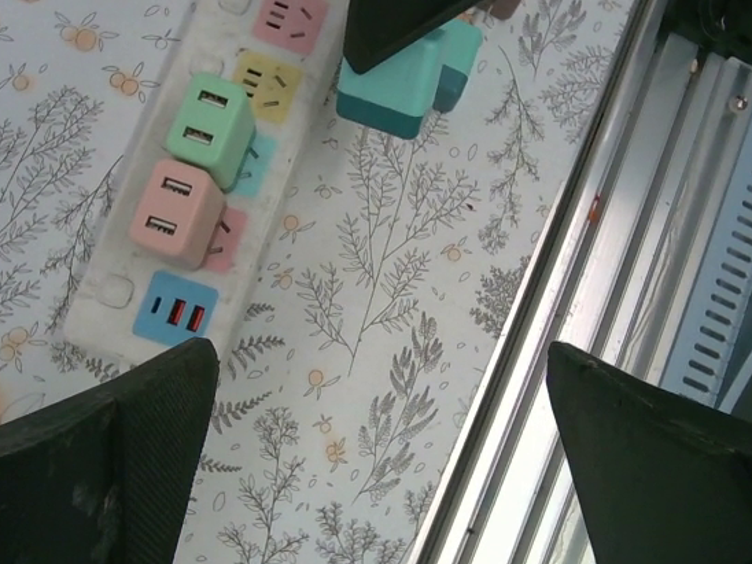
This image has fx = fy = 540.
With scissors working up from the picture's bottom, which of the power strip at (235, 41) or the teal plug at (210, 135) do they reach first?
the teal plug

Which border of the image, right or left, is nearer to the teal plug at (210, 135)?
left

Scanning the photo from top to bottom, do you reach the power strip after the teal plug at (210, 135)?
no

